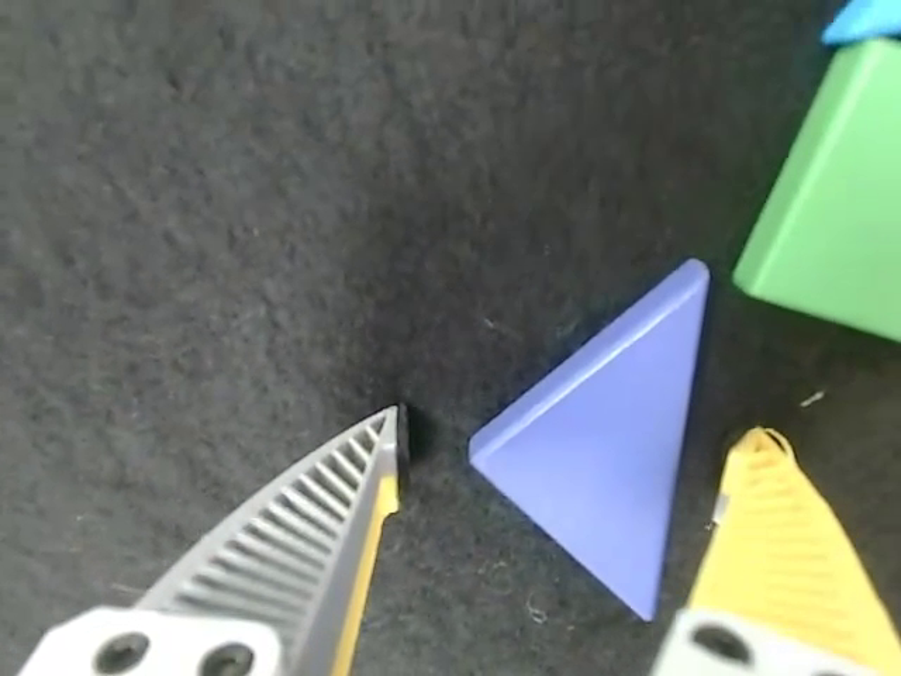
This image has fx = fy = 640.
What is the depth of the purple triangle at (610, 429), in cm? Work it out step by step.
Real span ≈ 3.0 cm
Edge pixels: (501, 412), (682, 441)
Span in pixels = √((682 − 501)² + (441 − 412)²) = 183 px
Depth = focal length × real span ÷ span in pixels = 640 × 3.0 ÷ 183 = 10.5 cm
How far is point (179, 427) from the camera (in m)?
0.11
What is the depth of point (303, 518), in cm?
9.4
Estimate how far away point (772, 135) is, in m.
0.09
